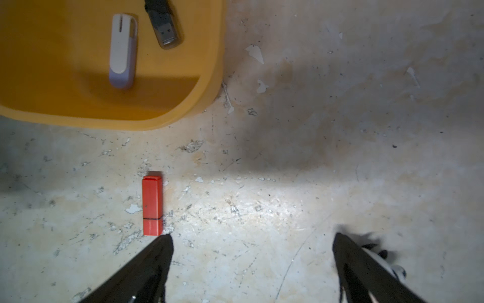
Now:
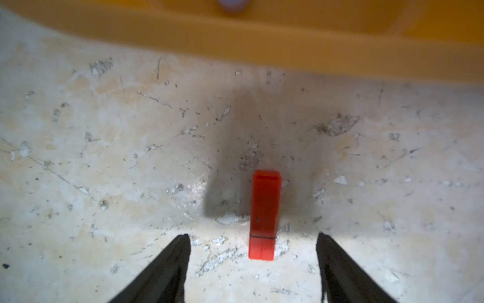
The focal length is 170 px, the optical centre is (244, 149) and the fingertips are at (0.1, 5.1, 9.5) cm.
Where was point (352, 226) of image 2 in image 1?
[211, 210]
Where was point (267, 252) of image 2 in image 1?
[154, 229]
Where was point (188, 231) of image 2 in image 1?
[107, 219]
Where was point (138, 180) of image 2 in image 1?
[75, 185]
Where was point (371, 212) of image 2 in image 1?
[221, 200]
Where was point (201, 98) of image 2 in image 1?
[113, 133]
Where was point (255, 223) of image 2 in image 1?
[145, 209]
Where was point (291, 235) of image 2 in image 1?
[174, 219]
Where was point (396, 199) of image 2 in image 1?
[234, 191]
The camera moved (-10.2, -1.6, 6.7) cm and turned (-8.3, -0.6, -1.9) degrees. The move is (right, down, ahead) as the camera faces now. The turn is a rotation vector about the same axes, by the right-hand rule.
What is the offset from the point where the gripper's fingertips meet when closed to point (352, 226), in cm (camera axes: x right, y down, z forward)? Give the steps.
Match in image 1: (211, 210)
Lens distortion: small
With the camera's turn undone = (211, 210) rotated by (8.3, 0.6, 1.9) degrees = (213, 182)
Parallax in x = 213 - 352 = -139 px
Pixels from centre = 213 - 244 = -31 px
Depth = (focal length * move right - pixels from centre * move ahead) / parallax = (170 * (-10.2) - (-31) * 6.7) / (-139) = (-1734 - (-207.7)) / (-139) = -1526.3 / (-139) = 11.0 cm
Right of the camera: about 7.0 cm
Down from the camera: about 4.6 cm
Offset = (right, down, depth) - fingertips = (7.0, 4.6, 11.0) - (0.1, 5.1, 9.5) = (6.9, -0.5, 1.5) cm
Between the fingers? no
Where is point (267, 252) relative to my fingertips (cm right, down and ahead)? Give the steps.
Match in image 1: (154, 229)
Lens distortion: small
With the camera's turn undone = (154, 229) rotated by (8.3, 0.6, 1.9) degrees = (159, 198)
Parallax in x = 159 - 267 = -108 px
Pixels from centre = 159 - 244 = -85 px
Depth = (focal length * move right - pixels from centre * move ahead) / parallax = (170 * (-10.2) - (-85) * 6.7) / (-108) = (-1734 - (-569.5)) / (-108) = -1164.5 / (-108) = 10.8 cm
Right of the camera: about 1.4 cm
Down from the camera: about 6.1 cm
Offset = (right, down, depth) - fingertips = (1.4, 6.1, 10.8) - (0.1, 5.1, 9.5) = (1.3, 1.0, 1.3) cm
Between the fingers? maybe
